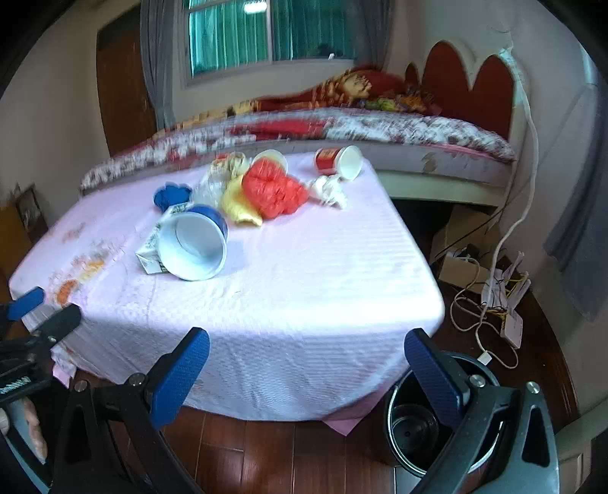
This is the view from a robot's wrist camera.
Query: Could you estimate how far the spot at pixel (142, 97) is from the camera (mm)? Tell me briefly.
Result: It's about 1451 mm away.
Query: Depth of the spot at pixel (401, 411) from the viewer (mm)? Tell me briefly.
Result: Around 438 mm.
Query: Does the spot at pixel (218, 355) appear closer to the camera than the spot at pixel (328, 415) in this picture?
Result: Yes.
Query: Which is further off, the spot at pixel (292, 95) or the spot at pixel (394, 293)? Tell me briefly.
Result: The spot at pixel (292, 95), it's more distant.
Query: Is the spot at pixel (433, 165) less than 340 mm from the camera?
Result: No.
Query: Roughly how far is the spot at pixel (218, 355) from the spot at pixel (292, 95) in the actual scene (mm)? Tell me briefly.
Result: 1773 mm
